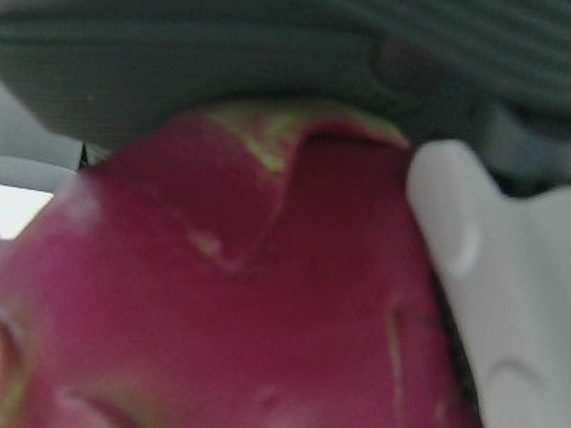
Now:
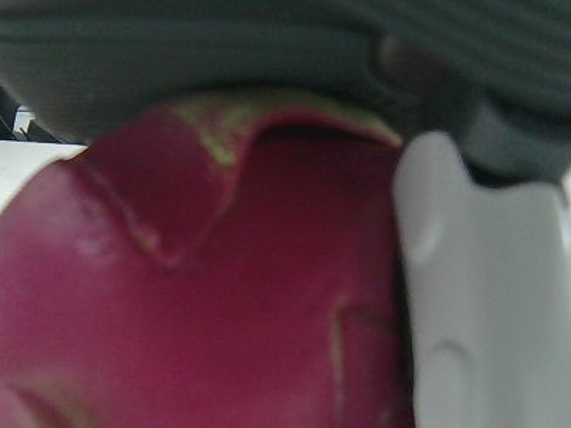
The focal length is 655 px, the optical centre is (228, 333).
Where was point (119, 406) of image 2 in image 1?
moved
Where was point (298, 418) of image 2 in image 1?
moved
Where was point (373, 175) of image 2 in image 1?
moved
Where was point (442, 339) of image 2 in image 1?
moved
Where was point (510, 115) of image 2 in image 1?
on the gripper
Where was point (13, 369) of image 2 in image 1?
moved
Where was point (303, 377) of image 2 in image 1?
moved
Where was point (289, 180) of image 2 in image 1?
moved
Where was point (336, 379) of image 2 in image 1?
moved
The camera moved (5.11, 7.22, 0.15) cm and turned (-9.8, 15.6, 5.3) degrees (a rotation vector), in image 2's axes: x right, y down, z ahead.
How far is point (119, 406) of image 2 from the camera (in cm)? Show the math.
In image 1: it moved, so can't triangulate
Depth by eye ≈ 7.8 cm
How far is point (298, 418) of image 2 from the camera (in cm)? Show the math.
In image 1: it moved, so can't triangulate
Depth by eye ≈ 7.7 cm
